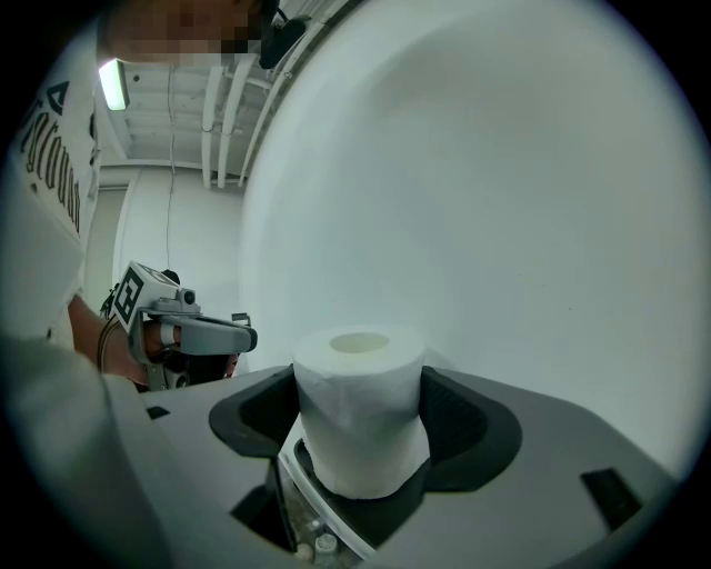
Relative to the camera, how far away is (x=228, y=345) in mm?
137

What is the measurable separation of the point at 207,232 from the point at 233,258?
1.411 feet

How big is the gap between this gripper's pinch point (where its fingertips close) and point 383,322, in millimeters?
70

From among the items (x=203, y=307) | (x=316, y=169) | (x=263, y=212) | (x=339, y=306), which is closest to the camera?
(x=339, y=306)

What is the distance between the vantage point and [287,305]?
1.223ft

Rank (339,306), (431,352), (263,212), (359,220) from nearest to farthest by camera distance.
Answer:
(431,352), (359,220), (339,306), (263,212)

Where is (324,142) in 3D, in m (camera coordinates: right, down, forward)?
(-0.061, -0.267, 0.261)

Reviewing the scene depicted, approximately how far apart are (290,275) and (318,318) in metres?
0.145

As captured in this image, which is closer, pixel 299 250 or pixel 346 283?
pixel 346 283

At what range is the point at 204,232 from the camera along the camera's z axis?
1.431 metres

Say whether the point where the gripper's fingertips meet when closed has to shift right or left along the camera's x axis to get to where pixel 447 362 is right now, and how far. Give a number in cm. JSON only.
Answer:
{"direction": "right", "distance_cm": 7.9}

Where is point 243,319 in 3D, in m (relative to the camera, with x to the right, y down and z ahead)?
(-0.667, 0.215, 0.867)

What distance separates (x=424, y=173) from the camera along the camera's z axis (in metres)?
0.129

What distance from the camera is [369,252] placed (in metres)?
0.181

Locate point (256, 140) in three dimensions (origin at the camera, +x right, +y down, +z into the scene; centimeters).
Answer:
(-84.2, -118.6, 101.7)

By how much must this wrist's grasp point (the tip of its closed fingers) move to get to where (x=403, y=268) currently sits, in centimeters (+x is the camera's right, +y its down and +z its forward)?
(5.0, -6.6, 4.3)

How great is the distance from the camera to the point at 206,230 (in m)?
1.441

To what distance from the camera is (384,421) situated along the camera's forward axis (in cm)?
6.4

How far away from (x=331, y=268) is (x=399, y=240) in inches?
4.48

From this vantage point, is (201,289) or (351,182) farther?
(201,289)

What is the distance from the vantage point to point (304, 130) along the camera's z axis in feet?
1.127

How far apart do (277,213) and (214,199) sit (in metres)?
1.941

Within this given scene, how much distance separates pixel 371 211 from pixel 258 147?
5.791 ft

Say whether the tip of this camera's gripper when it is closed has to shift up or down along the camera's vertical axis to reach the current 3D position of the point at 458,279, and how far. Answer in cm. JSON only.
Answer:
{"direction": "up", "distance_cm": 5.6}

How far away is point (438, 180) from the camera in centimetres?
12.1

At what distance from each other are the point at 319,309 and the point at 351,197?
0.172 m

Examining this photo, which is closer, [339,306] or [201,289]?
[339,306]
